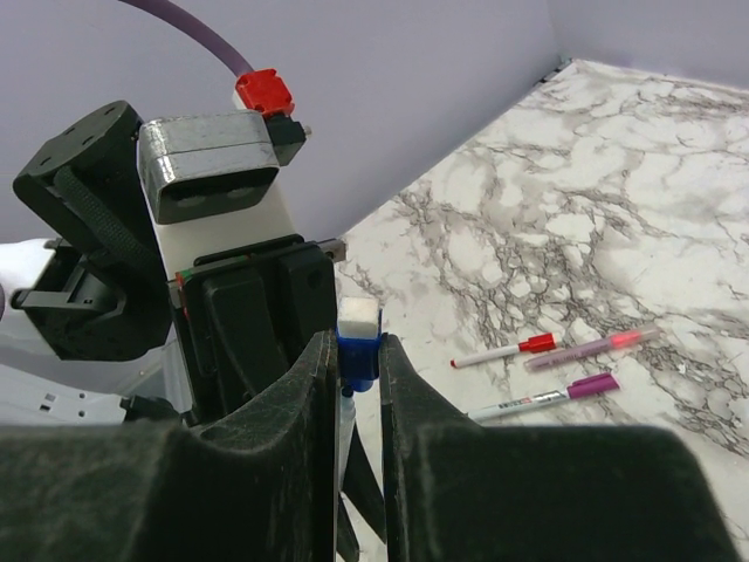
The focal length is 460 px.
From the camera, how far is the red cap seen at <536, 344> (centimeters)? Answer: 44.3 cm.
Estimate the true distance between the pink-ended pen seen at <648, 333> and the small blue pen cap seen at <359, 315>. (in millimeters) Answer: 369 mm.
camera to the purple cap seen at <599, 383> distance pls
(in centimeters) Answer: 39.4 cm.
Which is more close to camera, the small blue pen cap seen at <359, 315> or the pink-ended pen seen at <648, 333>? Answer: The small blue pen cap.
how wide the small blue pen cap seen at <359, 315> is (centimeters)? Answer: 1.2 cm.
